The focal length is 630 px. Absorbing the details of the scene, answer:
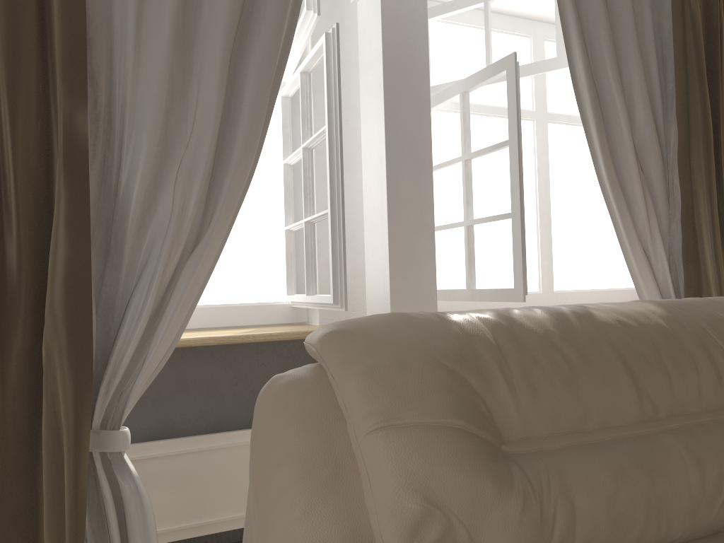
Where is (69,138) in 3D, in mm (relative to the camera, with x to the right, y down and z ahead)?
(-680, -310, 1458)

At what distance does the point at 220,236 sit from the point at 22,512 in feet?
2.64

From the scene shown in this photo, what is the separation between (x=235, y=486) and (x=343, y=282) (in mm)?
899

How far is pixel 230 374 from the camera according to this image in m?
2.39

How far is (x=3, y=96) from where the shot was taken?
4.59 feet

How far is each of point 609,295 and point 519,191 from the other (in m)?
1.42

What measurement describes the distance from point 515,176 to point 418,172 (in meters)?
0.36

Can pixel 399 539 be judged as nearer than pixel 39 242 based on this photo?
Yes

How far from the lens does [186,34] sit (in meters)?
1.67

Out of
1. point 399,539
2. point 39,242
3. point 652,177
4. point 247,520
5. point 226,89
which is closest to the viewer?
point 399,539

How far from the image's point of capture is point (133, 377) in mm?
1605

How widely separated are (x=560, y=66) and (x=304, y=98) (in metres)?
1.06

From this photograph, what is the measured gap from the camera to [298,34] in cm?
217

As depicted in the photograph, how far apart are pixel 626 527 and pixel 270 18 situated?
149 cm

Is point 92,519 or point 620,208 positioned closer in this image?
point 92,519

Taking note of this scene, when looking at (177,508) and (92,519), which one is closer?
(92,519)

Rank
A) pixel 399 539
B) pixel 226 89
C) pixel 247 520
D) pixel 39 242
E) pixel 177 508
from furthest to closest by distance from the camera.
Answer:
pixel 177 508
pixel 226 89
pixel 39 242
pixel 247 520
pixel 399 539

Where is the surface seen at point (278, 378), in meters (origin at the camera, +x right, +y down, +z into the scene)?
(-0.17, 0.21, 1.26)

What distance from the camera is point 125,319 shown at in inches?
61.5

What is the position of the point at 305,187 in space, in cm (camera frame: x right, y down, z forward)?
(-21, -31, 229)

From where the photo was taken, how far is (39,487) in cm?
151

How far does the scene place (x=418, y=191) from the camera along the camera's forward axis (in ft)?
7.69

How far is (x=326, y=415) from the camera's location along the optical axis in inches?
44.5
